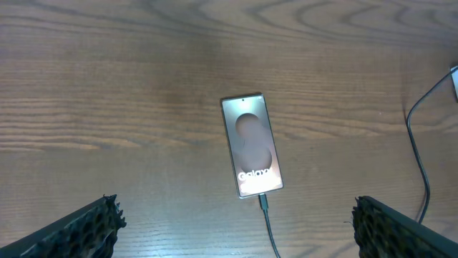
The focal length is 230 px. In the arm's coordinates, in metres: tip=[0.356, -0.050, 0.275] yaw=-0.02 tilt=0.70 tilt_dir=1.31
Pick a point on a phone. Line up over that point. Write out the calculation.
Phone: at (245, 115)
Going straight down, the gripper lands at: (194, 188)
Error right in the picture ≈ 0.080 m
Error up in the picture ≈ 0.119 m
Picture right, in the arm's axes = (cos(yaw), sin(yaw)) = (cos(-0.02), sin(-0.02)) = (1.000, -0.020)
Picture up, in the arm's axes = (-sin(yaw), cos(yaw)) = (0.020, 1.000)
Move = error right × picture right + error up × picture up = 0.080 × (1.000, -0.020) + 0.119 × (0.020, 1.000) = (0.082, 0.117) m
New position = tip + move = (0.356, -0.050) + (0.082, 0.117) = (0.438, 0.067) m
Length of the move = √(0.082² + 0.117²) = 0.143 m
Lined up before the move (within 0.02 m)? 0.143 ≥ 0.02, so no
